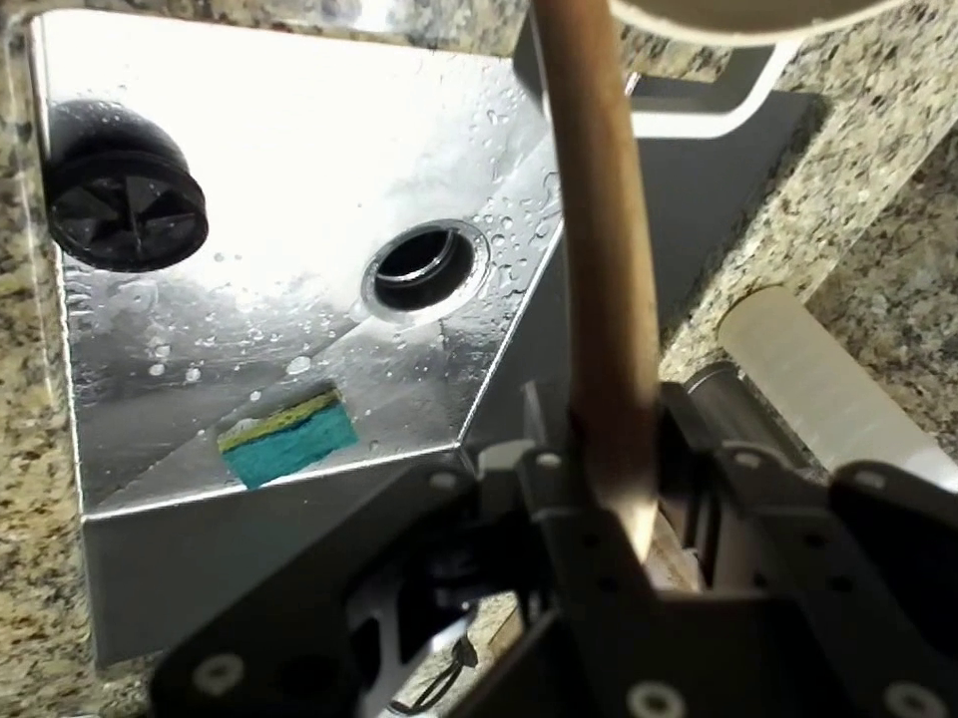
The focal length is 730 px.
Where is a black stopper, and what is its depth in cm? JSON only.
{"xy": [130, 203], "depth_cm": 41.4}
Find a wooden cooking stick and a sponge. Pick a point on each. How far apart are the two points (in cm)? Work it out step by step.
Wooden cooking stick: at (605, 220), depth ≈ 15.0 cm
Sponge: at (290, 440), depth ≈ 66.2 cm
Gap across the image ≈ 22.0 cm
Depth gap = 66.2 - 15.0 = 51.2 cm
Straight-line distance = sqrt(gap across the image^2 + depth gap^2) = sqrt(22.0^2 + 51.2^2) = 55.7 cm
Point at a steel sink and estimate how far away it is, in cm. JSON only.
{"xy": [284, 151], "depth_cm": 46.4}
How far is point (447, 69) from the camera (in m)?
0.469
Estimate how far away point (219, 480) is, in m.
0.690
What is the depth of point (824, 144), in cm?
43.0
